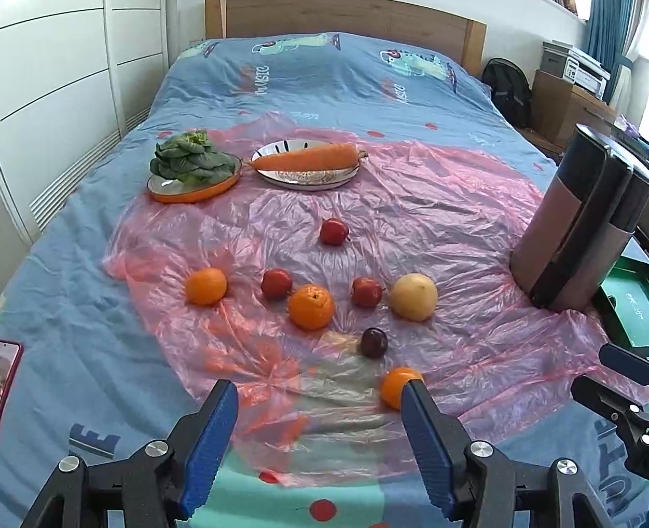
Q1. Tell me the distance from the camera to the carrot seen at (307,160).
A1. 520 millimeters.

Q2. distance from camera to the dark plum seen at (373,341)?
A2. 288 millimeters.

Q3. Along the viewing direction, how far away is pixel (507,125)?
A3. 1167 millimeters.

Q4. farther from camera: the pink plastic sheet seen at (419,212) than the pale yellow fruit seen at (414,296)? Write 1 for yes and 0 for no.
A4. 1

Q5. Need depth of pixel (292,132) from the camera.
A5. 660 millimeters.

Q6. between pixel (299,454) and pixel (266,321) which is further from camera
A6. Pixel (266,321).

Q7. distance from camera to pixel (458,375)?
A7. 274 millimeters.

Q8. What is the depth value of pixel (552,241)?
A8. 329 millimeters.

